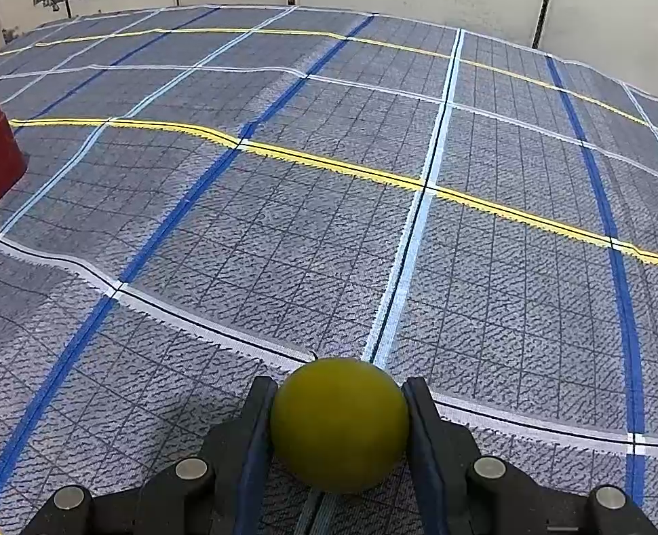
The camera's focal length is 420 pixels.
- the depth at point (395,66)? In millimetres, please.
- 312 mm
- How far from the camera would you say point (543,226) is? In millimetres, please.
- 185 mm
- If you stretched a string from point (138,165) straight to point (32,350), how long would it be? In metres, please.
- 0.119 m
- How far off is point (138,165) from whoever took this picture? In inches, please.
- 8.3 in
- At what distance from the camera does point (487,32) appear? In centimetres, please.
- 66.7 cm
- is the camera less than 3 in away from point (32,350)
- no
